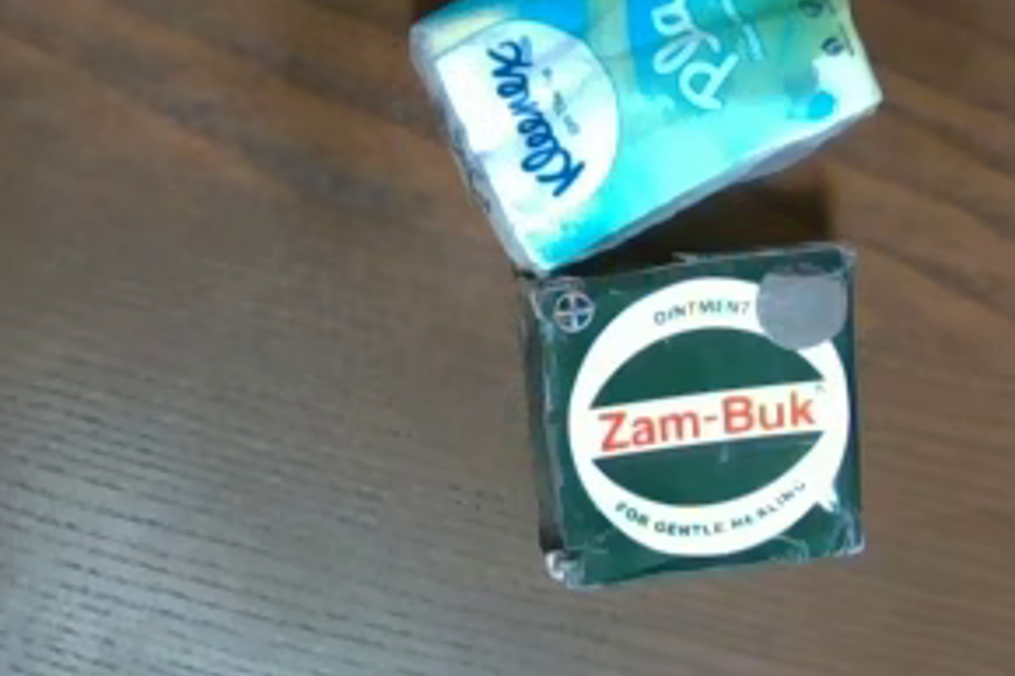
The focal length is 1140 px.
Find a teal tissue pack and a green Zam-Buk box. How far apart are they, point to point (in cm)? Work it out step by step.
Teal tissue pack: pixel (645, 64), depth ≈ 20.2 cm
Green Zam-Buk box: pixel (691, 362), depth ≈ 22.2 cm
Difference in the image plane ≈ 5.3 cm
Depth difference = 22.2 - 20.2 = 2.0 cm
Total distance = √(difference in the image plane² + depth difference²) = √(5.3² + 2.0²) = 5.7 cm
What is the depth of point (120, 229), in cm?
23.6
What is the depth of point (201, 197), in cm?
23.5
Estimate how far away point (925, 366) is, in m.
0.248
